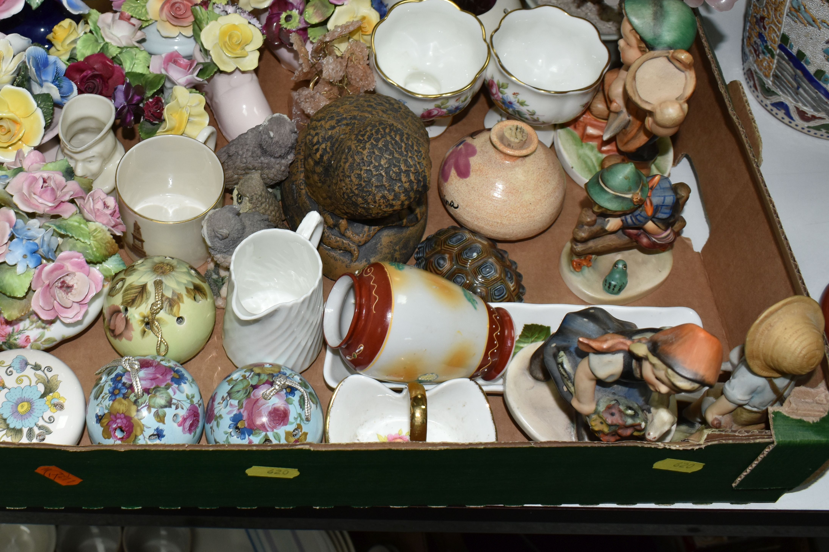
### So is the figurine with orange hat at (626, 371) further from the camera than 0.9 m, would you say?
no

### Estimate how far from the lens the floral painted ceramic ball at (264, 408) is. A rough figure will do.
Approximately 0.67 m.

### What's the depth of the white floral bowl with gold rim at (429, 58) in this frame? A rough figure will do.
It's roughly 0.82 m from the lens.

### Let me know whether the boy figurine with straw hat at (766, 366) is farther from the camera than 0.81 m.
no

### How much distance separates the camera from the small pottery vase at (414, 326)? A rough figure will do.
Maybe 0.67 m.

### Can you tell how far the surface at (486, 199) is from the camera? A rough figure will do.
Maybe 0.75 m.

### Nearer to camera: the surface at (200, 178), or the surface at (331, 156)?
The surface at (331, 156) is in front.

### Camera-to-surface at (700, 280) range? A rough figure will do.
Roughly 0.77 m.

